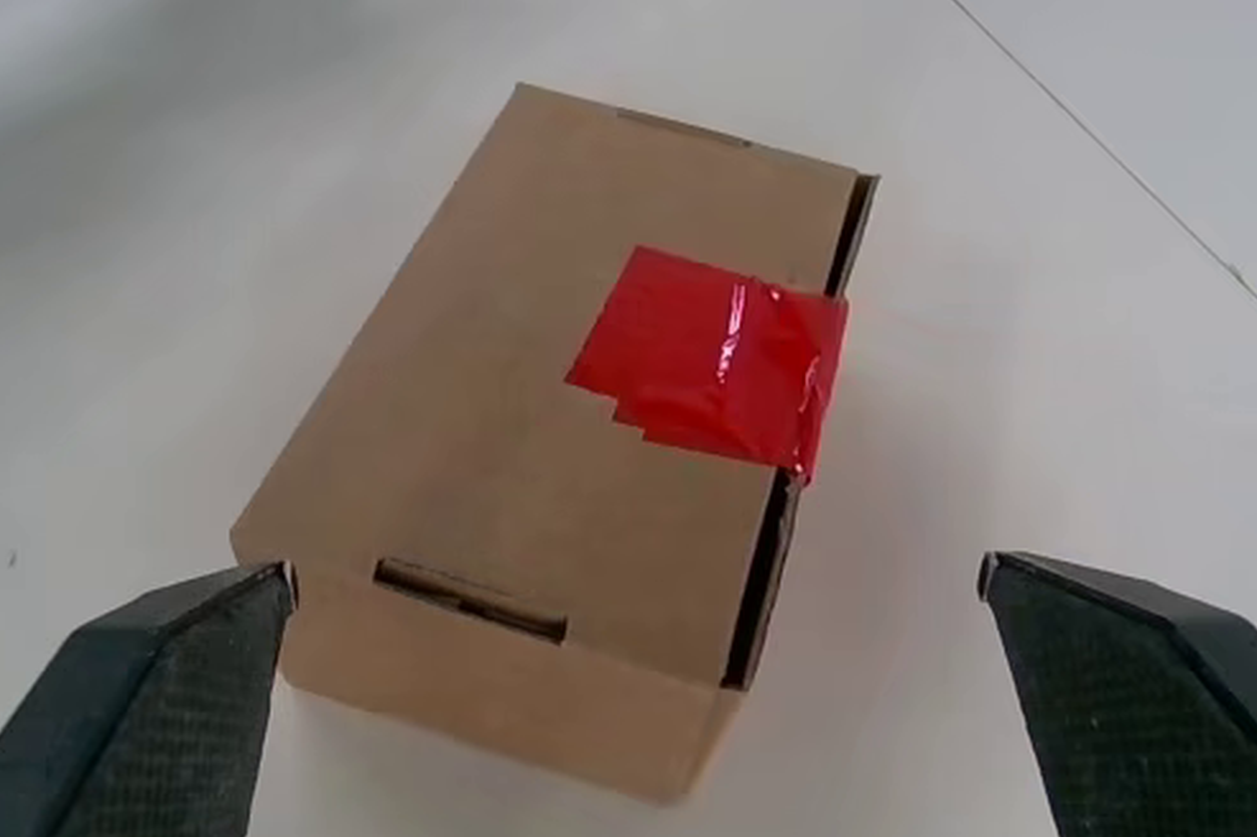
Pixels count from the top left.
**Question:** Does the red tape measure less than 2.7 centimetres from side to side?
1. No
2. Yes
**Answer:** 1

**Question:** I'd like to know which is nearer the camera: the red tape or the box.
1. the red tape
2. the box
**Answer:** 2

